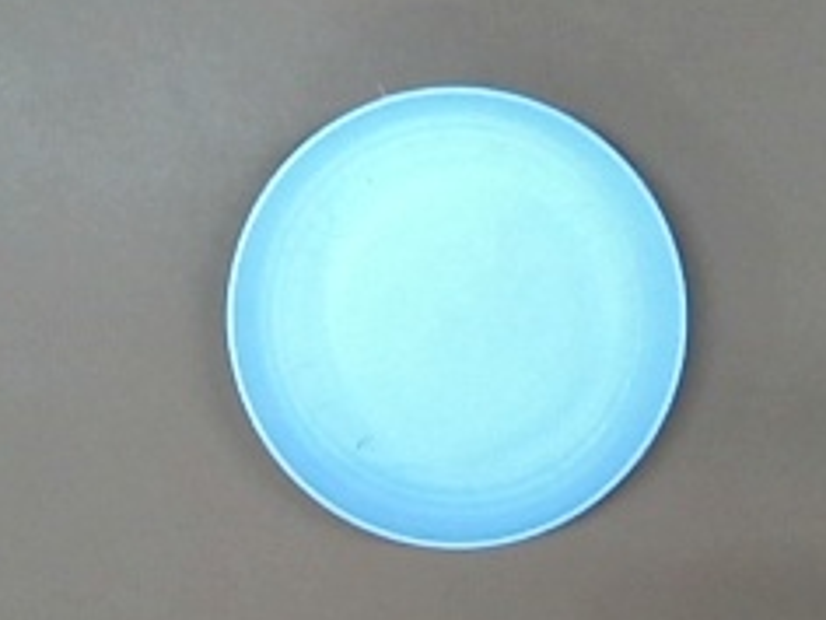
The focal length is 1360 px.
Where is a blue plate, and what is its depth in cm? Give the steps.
Position in the image: (453, 317)
Edges: (225, 318), (691, 318)
Size in the image = 691 − 225 = 466 px
Actual size ≈ 20.1 cm
Depth = focal length × actual size ÷ size in the image = 1360 × 20.1 ÷ 466 = 58.7 cm
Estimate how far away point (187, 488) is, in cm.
62.9
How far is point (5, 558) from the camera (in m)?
0.639
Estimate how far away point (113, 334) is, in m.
0.617
